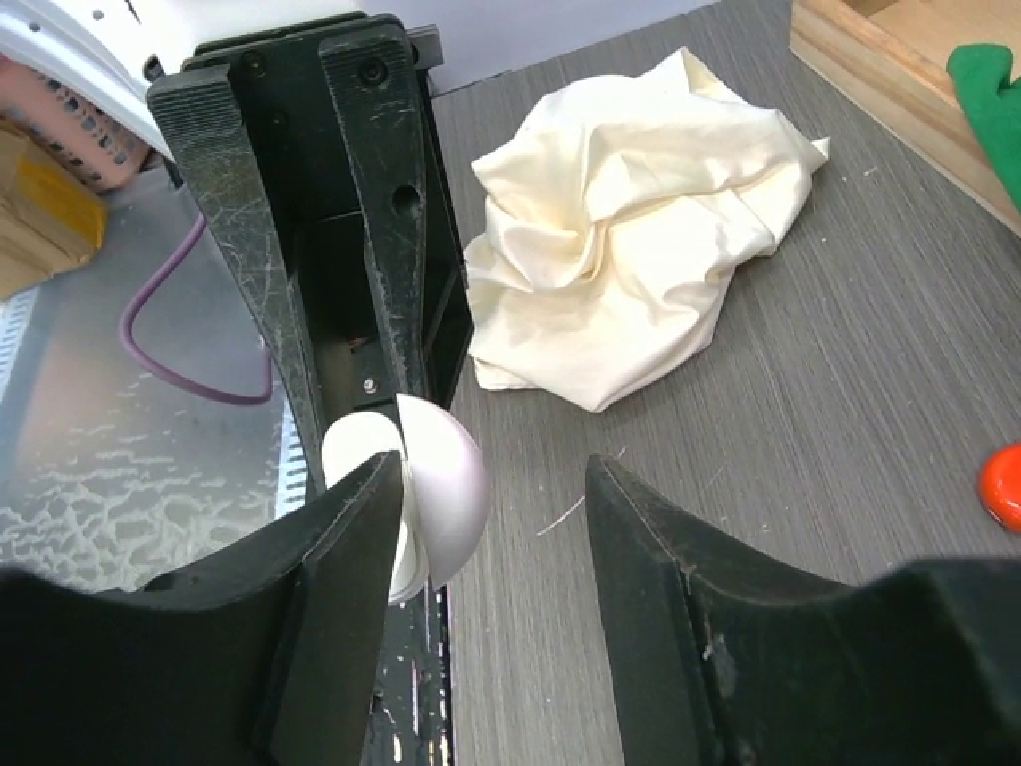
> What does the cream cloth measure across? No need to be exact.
189 mm
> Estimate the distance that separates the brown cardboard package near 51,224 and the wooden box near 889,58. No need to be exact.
765 mm
